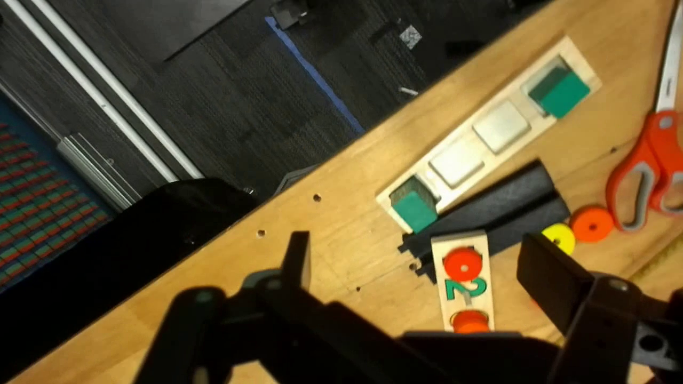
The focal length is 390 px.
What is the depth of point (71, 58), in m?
1.32
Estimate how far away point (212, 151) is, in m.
1.40
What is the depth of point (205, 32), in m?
0.43
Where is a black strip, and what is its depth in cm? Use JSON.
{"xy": [497, 208], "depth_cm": 38.3}
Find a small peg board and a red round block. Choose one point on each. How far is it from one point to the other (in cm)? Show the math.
Small peg board: pixel (482, 305), depth: about 41.6 cm
Red round block: pixel (463, 264), depth: about 38.4 cm
Offset in the image plane: about 5.8 cm
Depth offset = 41.6 - 38.4 = 3.2 cm
Total distance = sqrt(offset in the image plane^2 + depth offset^2) = sqrt(5.8^2 + 3.2^2) = 6.6 cm
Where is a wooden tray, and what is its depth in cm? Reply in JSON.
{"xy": [477, 142], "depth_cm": 36.4}
